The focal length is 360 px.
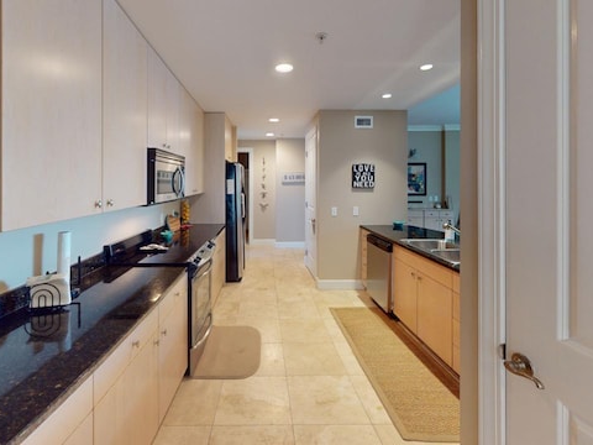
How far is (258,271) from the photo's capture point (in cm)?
628

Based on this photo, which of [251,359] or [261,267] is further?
[261,267]

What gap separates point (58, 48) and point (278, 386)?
7.92 ft

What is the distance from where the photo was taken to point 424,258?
315 centimetres

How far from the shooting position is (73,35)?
1.51 metres

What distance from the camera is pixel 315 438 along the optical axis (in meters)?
2.09

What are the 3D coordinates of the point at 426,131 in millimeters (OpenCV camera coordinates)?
(2804, -1979, 8141)

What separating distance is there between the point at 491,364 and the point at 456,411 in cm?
154

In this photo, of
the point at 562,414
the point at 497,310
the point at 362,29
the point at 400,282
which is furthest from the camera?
the point at 400,282

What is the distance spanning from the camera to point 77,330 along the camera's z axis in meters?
1.35

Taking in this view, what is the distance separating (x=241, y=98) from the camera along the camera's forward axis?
4319 millimetres

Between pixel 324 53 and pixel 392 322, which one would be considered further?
pixel 392 322

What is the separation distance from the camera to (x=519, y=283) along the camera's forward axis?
3.42 ft

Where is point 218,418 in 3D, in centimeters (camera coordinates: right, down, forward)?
(-50, 122, 221)

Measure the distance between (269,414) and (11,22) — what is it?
2343 mm

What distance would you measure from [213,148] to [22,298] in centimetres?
386

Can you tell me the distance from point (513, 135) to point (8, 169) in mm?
1535

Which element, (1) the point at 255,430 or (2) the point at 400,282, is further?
(2) the point at 400,282

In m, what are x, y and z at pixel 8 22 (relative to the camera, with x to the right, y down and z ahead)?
(-0.93, -0.65, 1.08)

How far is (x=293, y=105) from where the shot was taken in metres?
4.77

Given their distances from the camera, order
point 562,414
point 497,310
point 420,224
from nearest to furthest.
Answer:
1. point 562,414
2. point 497,310
3. point 420,224

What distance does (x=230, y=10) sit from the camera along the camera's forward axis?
7.23ft

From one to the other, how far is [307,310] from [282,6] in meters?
3.17
